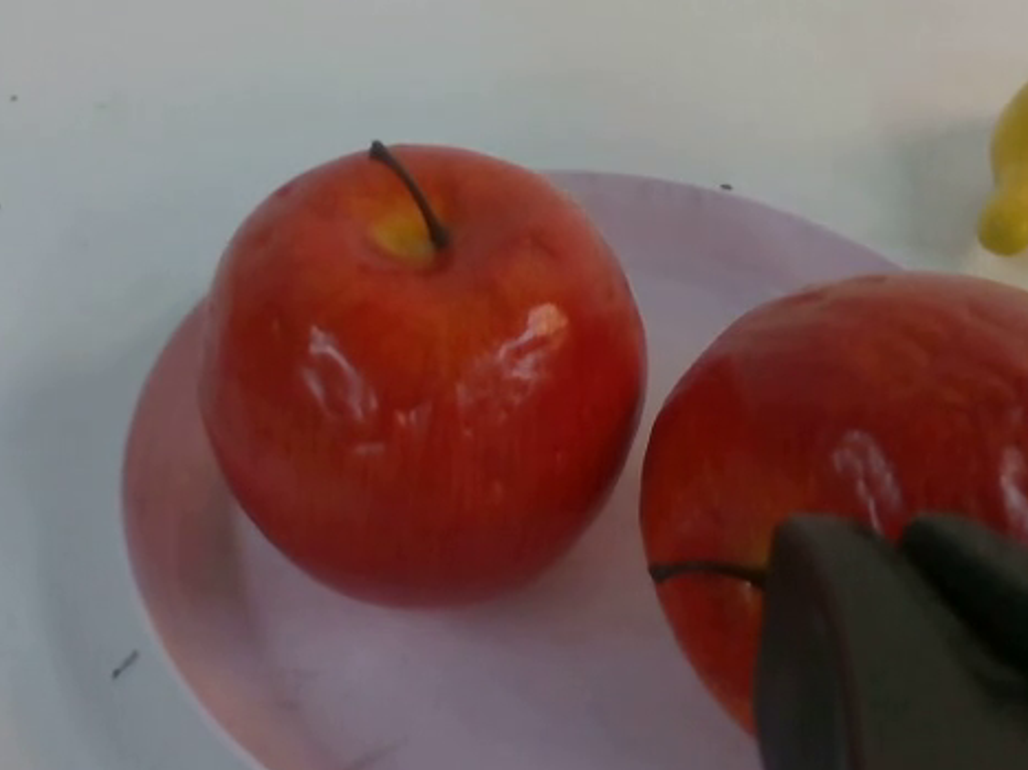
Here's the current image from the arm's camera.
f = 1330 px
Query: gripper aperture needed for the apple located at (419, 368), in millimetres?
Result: 75
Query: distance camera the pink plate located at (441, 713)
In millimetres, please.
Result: 233
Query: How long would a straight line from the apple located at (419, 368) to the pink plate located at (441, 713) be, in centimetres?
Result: 6.7
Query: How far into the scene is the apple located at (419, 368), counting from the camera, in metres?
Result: 0.206
